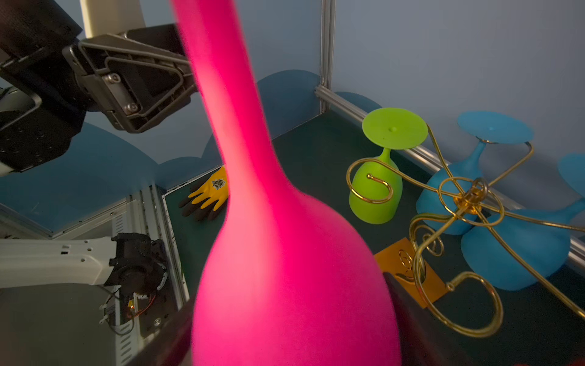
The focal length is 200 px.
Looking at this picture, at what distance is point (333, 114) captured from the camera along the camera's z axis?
2.951ft

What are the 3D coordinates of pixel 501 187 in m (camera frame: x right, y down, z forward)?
(0.509, 0.037, 0.501)

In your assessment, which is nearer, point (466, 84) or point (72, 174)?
point (466, 84)

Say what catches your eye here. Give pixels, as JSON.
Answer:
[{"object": "wine glass rack", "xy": [472, 193]}, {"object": "pink wine glass", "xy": [285, 269]}]

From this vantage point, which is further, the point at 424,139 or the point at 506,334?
the point at 506,334

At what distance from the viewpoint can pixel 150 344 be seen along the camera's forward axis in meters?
0.07

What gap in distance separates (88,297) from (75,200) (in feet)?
0.93

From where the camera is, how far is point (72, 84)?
201 millimetres

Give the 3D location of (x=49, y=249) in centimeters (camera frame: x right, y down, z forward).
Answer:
(-41.5, 12.5, 34.9)

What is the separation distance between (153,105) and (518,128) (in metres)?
0.42

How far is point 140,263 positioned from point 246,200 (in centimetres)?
52.3

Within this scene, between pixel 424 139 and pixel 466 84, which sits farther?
pixel 466 84

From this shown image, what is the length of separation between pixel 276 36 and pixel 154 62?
61.2 cm

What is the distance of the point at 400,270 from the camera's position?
460 millimetres

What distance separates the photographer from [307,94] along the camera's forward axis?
0.88 meters

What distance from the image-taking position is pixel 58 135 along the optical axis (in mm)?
219

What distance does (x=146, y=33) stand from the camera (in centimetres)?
17.2

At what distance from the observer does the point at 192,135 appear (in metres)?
0.70
